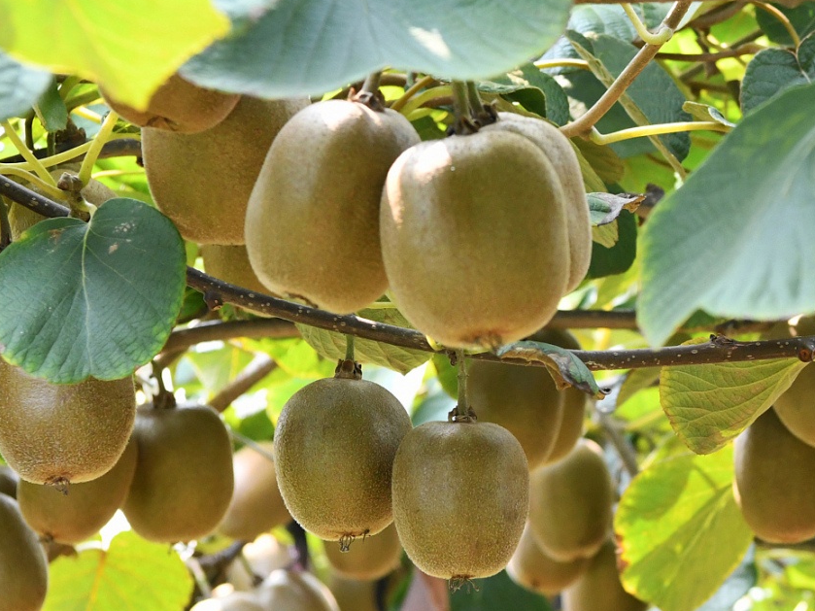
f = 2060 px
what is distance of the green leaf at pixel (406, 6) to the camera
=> About 58.6 cm.
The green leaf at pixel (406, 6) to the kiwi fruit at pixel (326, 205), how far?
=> About 6.8 cm.
